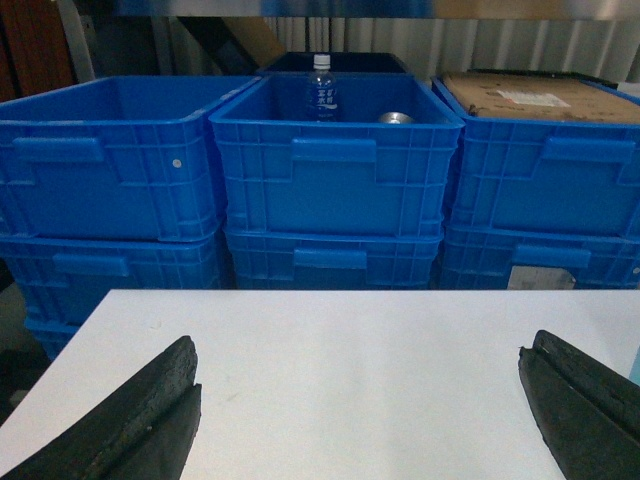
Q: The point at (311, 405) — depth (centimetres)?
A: 38.3 cm
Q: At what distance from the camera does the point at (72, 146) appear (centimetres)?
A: 46.2 cm
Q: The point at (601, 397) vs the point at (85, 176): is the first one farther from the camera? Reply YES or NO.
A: NO
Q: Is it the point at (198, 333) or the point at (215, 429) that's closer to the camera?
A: The point at (215, 429)
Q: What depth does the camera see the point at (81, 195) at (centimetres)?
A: 50.6 cm
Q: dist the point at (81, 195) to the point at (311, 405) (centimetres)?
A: 38.5 cm
